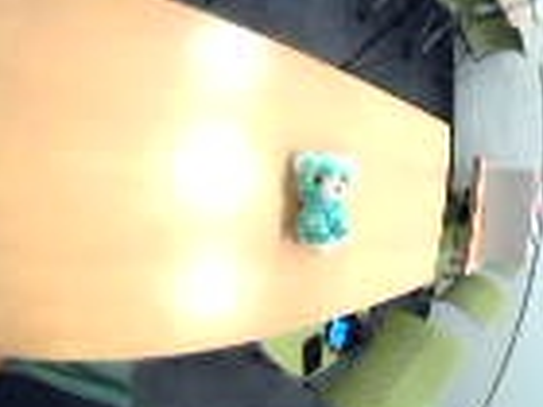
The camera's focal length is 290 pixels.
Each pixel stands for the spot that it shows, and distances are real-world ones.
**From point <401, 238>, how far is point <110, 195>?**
around 25 inches

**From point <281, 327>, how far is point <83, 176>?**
around 15 inches

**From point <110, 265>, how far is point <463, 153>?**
around 110 inches

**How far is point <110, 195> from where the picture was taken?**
around 12 inches

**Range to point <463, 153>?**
around 91 inches

